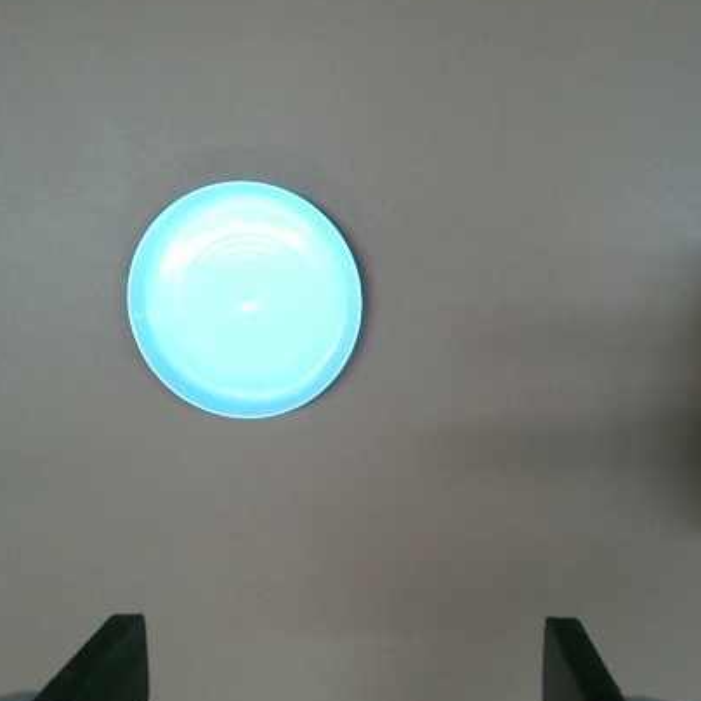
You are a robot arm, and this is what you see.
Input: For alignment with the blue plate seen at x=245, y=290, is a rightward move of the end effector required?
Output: no
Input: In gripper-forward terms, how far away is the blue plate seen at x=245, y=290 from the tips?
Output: 0.390 m
